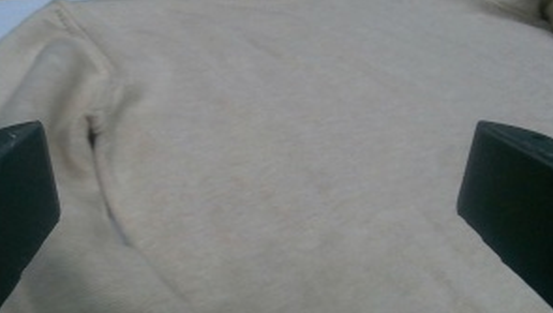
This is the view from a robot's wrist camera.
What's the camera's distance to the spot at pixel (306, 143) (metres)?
Estimated at 0.226 metres.
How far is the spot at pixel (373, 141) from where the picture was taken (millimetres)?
Somewhere near 239 millimetres.
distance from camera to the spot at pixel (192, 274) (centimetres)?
It's 15.6 centimetres away.
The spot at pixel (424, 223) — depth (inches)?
Maybe 7.8 inches.
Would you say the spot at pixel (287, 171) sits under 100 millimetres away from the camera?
nope
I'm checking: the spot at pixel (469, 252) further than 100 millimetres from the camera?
yep
